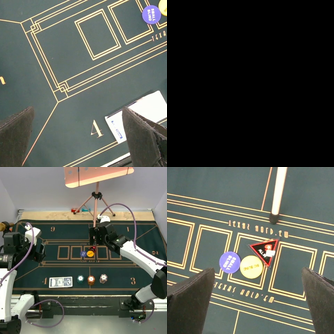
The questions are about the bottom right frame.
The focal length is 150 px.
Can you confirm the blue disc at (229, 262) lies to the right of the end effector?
No
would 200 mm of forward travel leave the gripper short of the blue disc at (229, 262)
No
